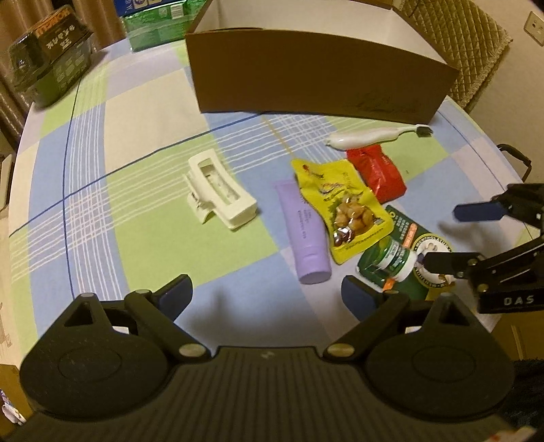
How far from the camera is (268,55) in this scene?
23.2cm

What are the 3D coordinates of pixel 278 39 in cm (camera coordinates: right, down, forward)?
(1.2, -18.1, 21.4)

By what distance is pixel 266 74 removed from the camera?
25.6cm

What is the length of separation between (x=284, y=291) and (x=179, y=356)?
163 mm

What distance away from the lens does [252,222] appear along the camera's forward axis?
242 mm

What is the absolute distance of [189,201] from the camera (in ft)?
0.824

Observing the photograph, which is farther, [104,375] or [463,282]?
[463,282]

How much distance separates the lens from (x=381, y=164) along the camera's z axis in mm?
245

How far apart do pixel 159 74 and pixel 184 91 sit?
0.083m

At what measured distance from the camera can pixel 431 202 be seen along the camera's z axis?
0.256 m

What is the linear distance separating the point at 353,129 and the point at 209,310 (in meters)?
0.274

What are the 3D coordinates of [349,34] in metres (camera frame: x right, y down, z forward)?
(0.164, -0.365, 0.391)

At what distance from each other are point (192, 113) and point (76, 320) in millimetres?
302

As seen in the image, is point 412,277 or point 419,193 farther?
point 419,193

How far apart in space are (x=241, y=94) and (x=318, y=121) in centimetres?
10.4

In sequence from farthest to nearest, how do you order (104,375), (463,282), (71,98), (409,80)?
(71,98) → (409,80) → (463,282) → (104,375)

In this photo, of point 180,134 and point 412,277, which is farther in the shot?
point 180,134

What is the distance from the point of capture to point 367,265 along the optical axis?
0.214m

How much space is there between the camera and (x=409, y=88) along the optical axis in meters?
0.256

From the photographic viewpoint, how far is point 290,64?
0.794ft

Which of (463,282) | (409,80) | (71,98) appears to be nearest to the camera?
(463,282)

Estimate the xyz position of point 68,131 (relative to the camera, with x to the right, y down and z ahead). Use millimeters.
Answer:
(-320, -137, 298)

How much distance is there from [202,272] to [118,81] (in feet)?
1.264
